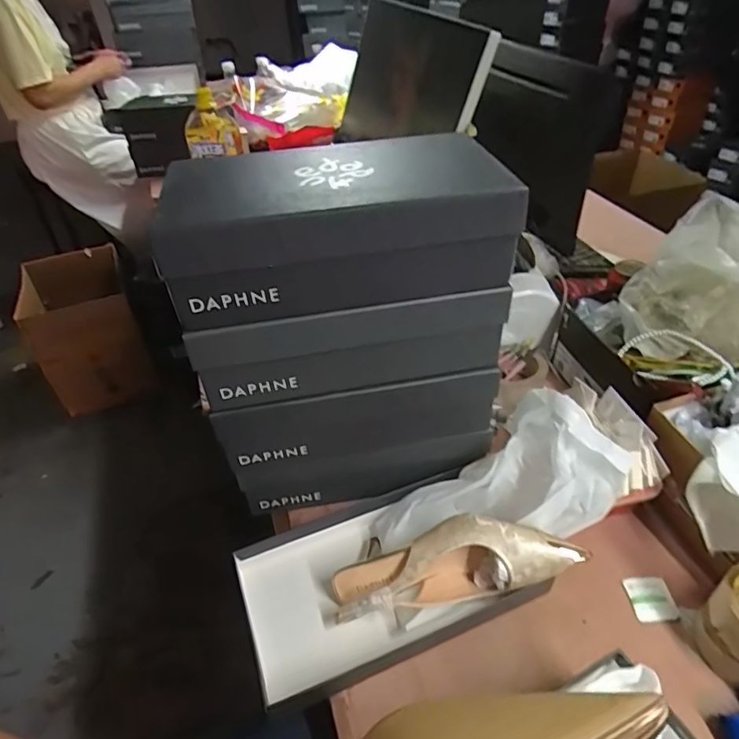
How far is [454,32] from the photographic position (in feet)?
2.62

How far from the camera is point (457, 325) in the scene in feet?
1.63

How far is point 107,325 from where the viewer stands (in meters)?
1.57

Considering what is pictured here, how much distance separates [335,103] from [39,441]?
1.35 meters

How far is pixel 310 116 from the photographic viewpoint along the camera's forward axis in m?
1.46

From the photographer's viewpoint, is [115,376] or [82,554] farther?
[115,376]

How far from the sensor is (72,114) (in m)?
1.60

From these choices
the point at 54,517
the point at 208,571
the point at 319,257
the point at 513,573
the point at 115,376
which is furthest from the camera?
the point at 115,376

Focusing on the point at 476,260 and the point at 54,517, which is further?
the point at 54,517

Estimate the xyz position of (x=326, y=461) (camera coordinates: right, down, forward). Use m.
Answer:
(-0.048, 0.104, 0.586)

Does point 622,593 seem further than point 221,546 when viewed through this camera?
No

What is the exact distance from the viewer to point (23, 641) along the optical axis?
3.873 feet

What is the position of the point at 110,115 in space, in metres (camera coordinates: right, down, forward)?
(-0.845, -0.830, 1.690)

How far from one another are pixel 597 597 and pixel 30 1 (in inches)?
69.78

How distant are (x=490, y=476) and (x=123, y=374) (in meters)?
1.41

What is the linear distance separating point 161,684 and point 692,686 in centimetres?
99.2

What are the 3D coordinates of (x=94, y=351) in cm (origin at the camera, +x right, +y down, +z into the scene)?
(-84.7, -5.5, 159.7)

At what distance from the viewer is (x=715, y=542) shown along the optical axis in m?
0.51

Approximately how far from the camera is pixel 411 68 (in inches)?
37.43

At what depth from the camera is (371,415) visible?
0.55m

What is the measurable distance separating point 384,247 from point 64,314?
146.8 centimetres

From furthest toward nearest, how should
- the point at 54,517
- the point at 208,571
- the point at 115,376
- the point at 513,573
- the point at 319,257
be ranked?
the point at 115,376 → the point at 54,517 → the point at 208,571 → the point at 513,573 → the point at 319,257

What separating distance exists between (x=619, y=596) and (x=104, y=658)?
3.664 feet
